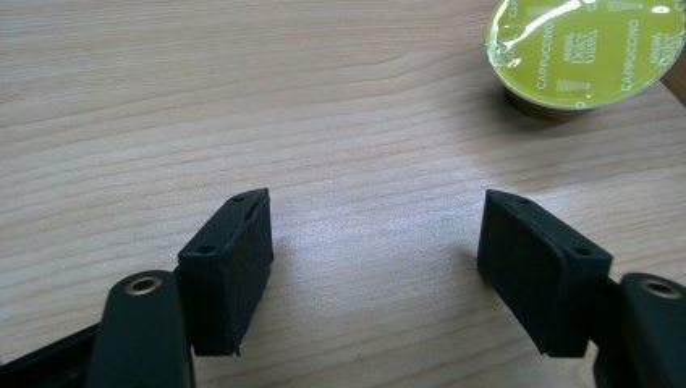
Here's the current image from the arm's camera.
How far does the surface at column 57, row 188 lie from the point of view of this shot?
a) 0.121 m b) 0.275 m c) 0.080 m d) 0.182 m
a
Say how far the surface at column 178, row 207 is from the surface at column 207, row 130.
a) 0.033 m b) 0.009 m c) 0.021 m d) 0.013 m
a
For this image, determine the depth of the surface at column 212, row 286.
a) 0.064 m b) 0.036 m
a
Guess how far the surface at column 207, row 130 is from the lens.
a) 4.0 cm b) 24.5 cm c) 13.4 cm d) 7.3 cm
c
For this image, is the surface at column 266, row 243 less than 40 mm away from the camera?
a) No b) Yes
a
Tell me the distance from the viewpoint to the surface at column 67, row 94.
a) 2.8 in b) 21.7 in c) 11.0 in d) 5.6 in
d
